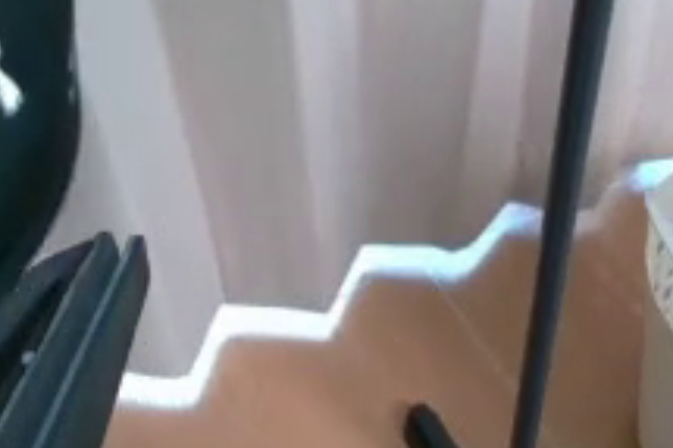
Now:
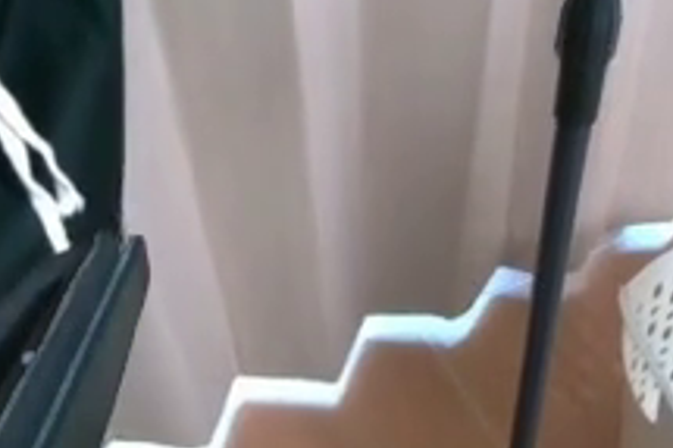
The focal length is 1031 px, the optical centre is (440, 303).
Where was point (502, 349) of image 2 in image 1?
[510, 287]
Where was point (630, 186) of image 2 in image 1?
[649, 116]
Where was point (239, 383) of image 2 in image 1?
[223, 312]
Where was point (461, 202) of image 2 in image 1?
[467, 116]
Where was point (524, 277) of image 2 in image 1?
[534, 211]
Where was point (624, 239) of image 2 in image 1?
[640, 176]
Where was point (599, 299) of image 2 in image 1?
[616, 236]
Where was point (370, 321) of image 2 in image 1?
[367, 251]
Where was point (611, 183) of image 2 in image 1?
[629, 112]
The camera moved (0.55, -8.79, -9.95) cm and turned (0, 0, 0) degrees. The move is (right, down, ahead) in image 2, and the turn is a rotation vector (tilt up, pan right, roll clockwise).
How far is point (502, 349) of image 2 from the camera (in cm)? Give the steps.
In image 1: (510, 287)
Lens distortion: small
Without the rotation = (510, 287) rotated by (0, 0, 0) degrees = (510, 287)
Parallax in y = 287 − 349 = -62 px
Pixels from centre = 287 − 303 = -16 px
Depth = (focal length × move down − pixels from centre × move ahead) / parallax = (1031 × (-8.79) − (-16) × (-9.95)) / (-62) = (-9062.49 − 159.2) / (-62) = -9221.69 / (-62) = 148.7 cm
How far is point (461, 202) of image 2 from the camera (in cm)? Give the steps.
In image 1: (467, 116)
Lens distortion: small
Without the rotation = (467, 116) rotated by (0, 0, 0) degrees = (467, 116)
Parallax in y = 116 − 202 = -86 px
Pixels from centre = 116 − 303 = -187 px
Depth = (focal length × move down − pixels from centre × move ahead) / parallax = (1031 × (-8.79) − (-187) × (-9.95)) / (-86) = (-9062.49 − 1860.65) / (-86) = -10923.14 / (-86) = 127.0 cm
